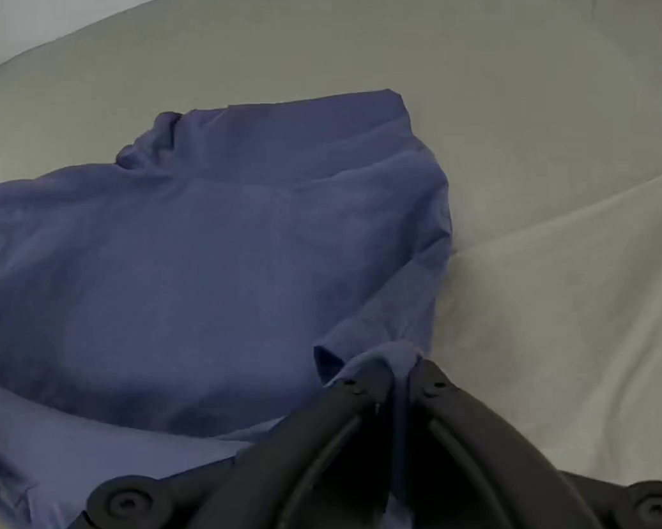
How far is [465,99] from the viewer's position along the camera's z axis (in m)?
0.26

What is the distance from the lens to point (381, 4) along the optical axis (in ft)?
1.28

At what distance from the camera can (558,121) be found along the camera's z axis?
0.739ft

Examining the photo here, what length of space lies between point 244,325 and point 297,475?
0.431ft

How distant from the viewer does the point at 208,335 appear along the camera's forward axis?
190 millimetres

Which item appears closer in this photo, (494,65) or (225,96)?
(494,65)

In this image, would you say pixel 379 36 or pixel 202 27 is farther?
pixel 202 27

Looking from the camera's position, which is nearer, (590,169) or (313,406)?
(313,406)

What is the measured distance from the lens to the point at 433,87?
271 mm

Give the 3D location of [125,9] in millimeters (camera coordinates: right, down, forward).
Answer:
(-567, -603, 689)

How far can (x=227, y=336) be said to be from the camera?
0.19 m

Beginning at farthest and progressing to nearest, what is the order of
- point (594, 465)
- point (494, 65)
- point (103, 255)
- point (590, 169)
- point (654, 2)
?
point (654, 2)
point (494, 65)
point (103, 255)
point (590, 169)
point (594, 465)

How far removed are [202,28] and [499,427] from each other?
575 millimetres

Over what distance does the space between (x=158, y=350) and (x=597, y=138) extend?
1.074ft

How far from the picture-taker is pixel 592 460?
0.13 m

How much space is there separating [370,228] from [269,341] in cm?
8.0

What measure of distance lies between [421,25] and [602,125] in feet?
0.78

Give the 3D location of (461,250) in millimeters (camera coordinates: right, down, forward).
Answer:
(72, -7, 192)

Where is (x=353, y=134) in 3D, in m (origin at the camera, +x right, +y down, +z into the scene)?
(0.013, -0.086, 0.231)

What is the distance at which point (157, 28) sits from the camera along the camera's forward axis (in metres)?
0.49

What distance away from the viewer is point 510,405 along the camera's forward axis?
0.15 meters

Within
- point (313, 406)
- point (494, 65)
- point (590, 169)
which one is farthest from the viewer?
point (494, 65)
